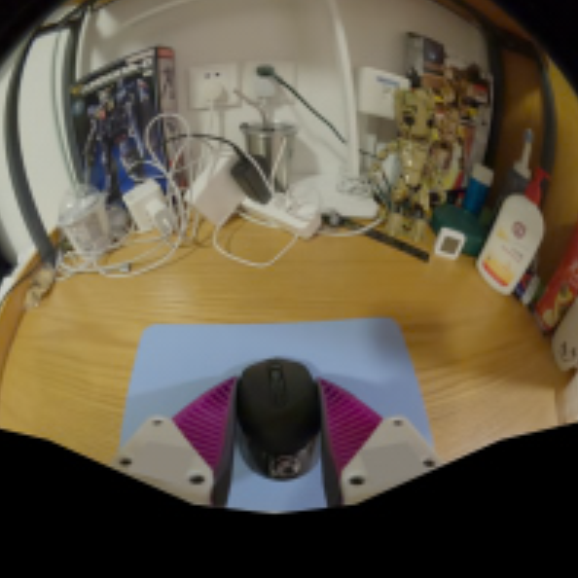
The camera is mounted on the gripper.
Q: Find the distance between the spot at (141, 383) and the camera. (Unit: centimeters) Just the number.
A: 19.6
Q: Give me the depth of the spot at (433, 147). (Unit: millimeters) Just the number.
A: 357
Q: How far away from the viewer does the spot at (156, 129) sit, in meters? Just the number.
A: 0.304
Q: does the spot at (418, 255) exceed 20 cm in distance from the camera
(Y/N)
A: Y.
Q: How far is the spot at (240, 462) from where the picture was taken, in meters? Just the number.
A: 0.160
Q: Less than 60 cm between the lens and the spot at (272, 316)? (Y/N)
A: Y.
